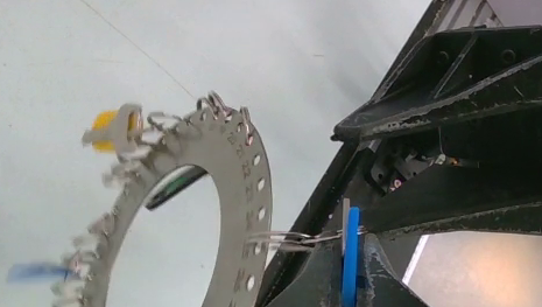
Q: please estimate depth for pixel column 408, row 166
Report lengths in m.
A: 0.569 m from the camera.
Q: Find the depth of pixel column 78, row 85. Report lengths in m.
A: Somewhere near 0.417 m.
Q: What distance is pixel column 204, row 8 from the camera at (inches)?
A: Roughly 19.3 in.
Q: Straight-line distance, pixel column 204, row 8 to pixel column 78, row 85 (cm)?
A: That's roughly 14.0 cm.
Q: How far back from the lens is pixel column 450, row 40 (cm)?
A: Close to 21.2 cm.
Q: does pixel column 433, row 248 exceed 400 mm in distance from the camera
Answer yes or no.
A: yes
